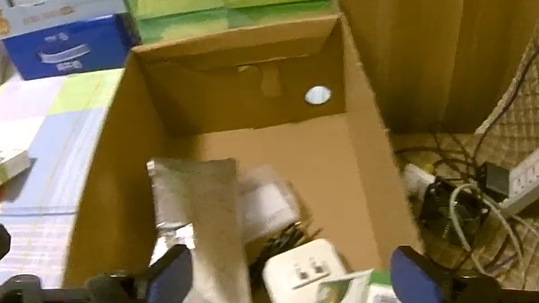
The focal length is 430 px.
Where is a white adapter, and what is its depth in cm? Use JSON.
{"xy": [303, 275], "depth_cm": 32.5}
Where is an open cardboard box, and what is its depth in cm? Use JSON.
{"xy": [105, 155], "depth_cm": 32.2}
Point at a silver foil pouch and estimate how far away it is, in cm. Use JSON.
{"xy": [201, 240], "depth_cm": 29.9}
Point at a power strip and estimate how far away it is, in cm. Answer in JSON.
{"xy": [532, 178], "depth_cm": 64.7}
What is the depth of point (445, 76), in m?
0.902
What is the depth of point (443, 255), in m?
0.689
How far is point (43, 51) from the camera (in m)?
0.585
